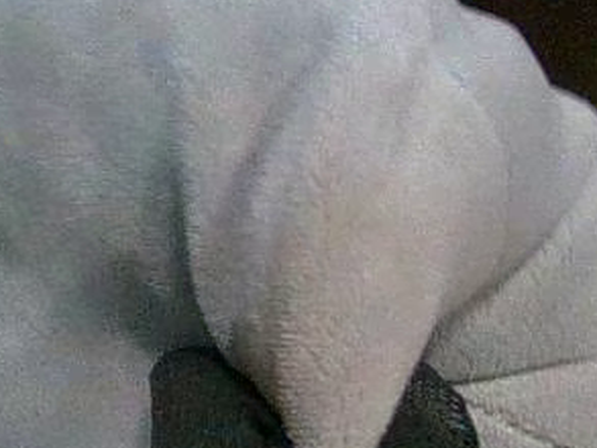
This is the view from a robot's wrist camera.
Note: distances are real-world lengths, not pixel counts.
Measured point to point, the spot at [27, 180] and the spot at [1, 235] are 1.0 centimeters apart.
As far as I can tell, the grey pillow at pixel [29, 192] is 9.9 centimeters from the camera.
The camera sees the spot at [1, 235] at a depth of 10.4 centimeters.
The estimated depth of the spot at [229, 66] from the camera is 8.4 centimeters.
